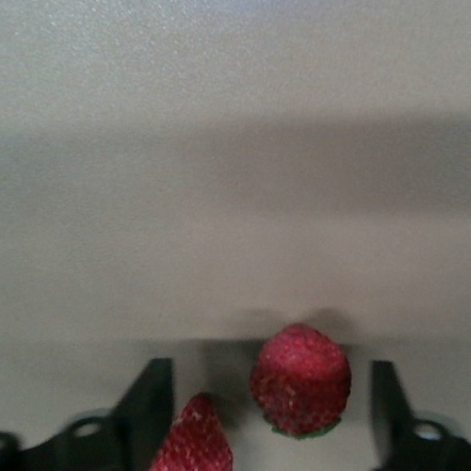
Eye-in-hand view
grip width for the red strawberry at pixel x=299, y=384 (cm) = 3.0
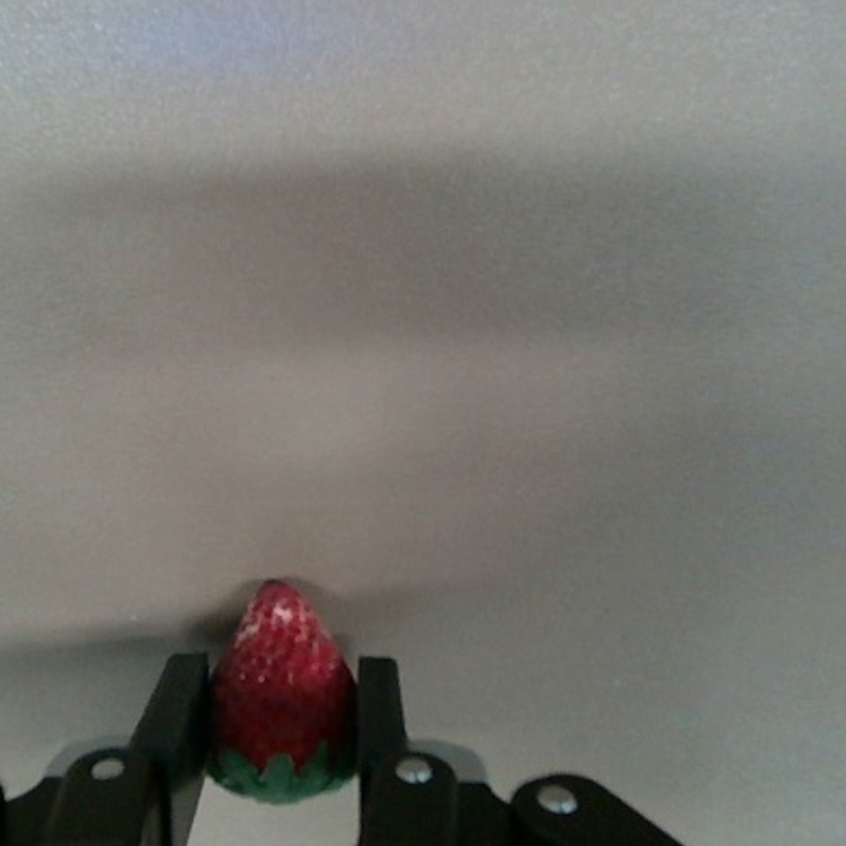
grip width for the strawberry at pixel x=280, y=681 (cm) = 2.5
